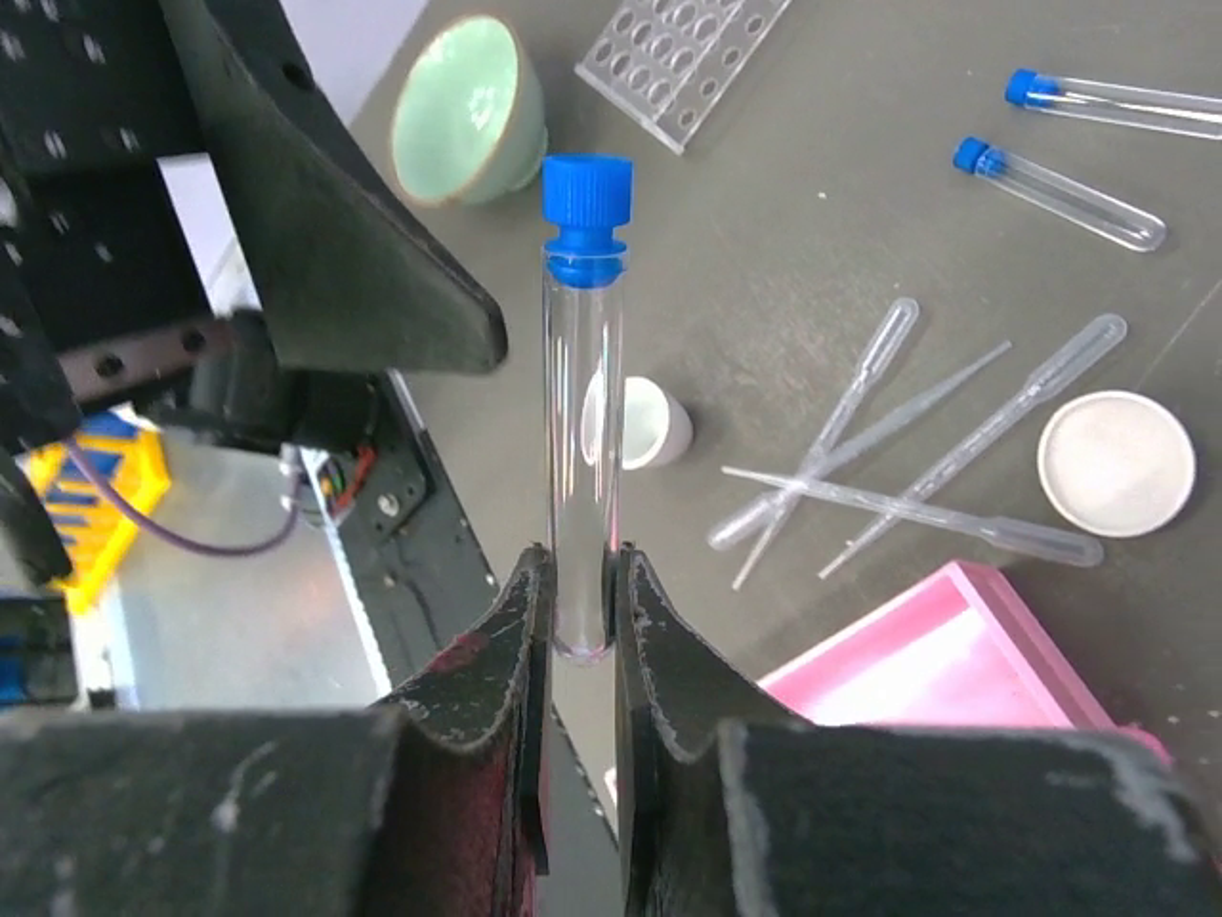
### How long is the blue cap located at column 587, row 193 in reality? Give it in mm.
around 17 mm

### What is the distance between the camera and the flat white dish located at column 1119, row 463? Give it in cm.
around 26.8 cm

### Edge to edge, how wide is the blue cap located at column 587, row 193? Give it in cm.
around 1.1 cm

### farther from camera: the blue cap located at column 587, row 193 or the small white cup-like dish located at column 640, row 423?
the small white cup-like dish

